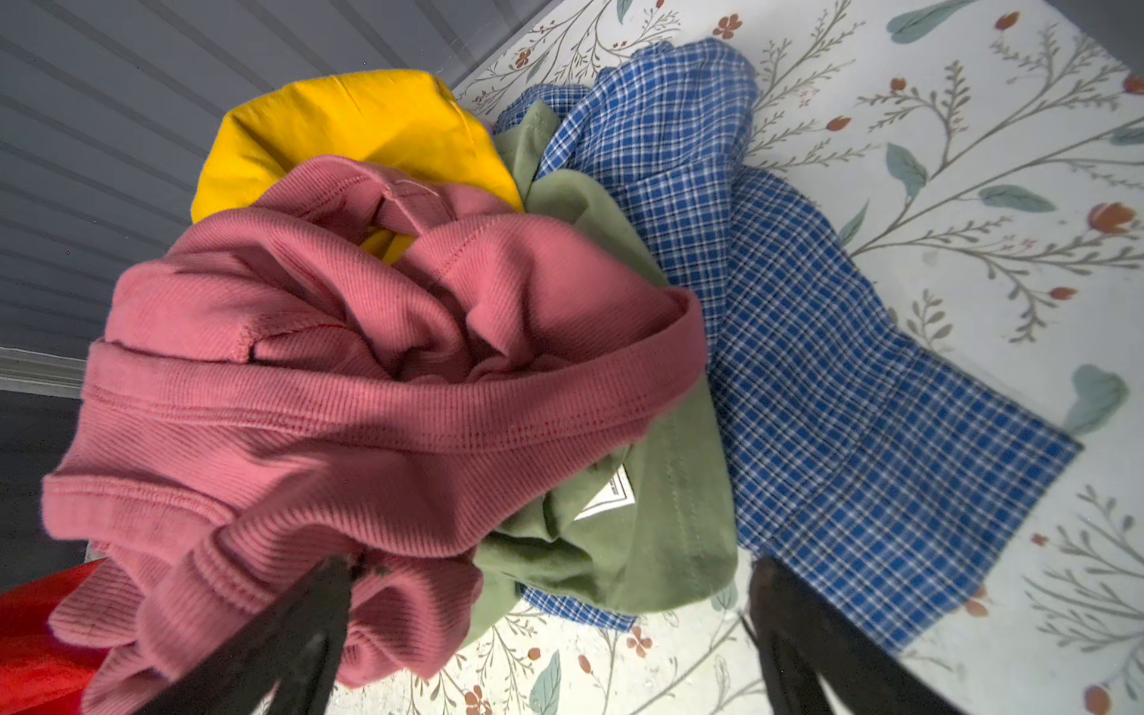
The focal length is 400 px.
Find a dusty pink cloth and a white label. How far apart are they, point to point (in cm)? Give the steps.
Dusty pink cloth: pixel (328, 403), depth ≈ 12.5 cm
White label: pixel (617, 495), depth ≈ 18.5 cm
Difference in the image plane ≈ 11.1 cm
Depth difference = 18.5 - 12.5 = 6.0 cm
Distance = √(difference in the image plane² + depth difference²) = √(11.1² + 6.0²) = 12.6 cm
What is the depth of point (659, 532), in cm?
16.2
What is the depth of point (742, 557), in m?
0.182
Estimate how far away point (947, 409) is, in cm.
15.4
